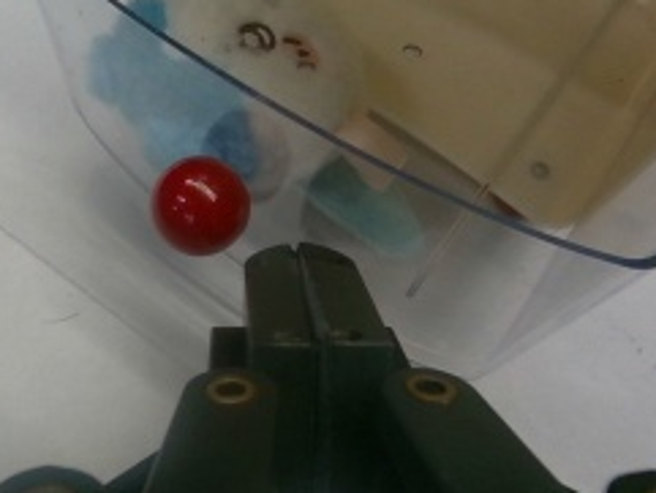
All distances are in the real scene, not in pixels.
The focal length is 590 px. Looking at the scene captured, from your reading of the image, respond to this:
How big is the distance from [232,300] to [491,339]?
67 mm

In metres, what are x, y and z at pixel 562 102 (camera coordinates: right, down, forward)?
(0.063, -0.039, 0.174)

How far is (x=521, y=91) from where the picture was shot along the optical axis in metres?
0.174

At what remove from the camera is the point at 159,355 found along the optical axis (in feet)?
0.474

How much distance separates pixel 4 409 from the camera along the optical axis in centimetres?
13.3

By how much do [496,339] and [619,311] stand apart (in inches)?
1.41

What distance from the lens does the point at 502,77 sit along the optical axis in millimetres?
175

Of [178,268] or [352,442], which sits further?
[178,268]

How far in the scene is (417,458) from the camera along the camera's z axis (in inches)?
2.47

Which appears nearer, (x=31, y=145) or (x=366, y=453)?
(x=366, y=453)

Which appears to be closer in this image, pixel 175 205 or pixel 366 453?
pixel 366 453

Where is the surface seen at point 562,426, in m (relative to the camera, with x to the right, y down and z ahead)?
(0.056, 0.044, 0.152)

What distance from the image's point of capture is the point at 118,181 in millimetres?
165

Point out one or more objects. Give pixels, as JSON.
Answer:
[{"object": "drawer", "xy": [425, 273]}]

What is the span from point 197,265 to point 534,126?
0.098 m

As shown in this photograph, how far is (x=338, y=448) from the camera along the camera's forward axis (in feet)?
0.257

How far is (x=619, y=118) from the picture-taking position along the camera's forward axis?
0.174 meters

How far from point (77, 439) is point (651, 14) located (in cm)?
20.3
